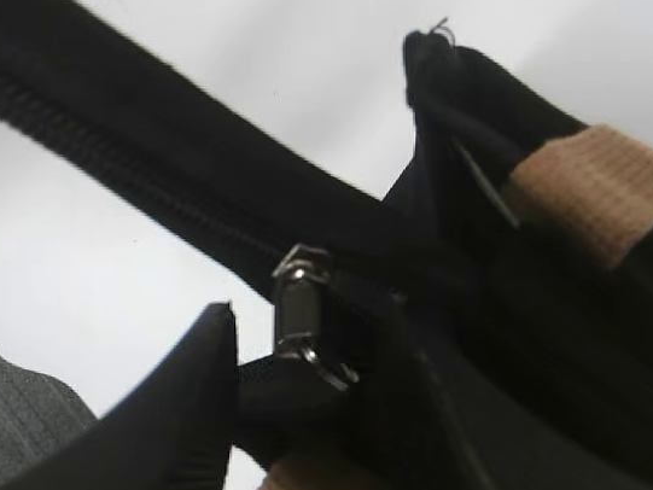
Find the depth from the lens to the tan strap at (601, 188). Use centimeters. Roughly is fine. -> The camera is 13 centimeters from the tan strap at (601, 188).
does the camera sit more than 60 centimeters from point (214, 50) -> no
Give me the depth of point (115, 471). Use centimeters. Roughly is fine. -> It's 7 centimeters away.
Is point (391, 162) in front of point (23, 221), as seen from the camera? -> yes
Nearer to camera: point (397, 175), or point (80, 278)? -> point (397, 175)
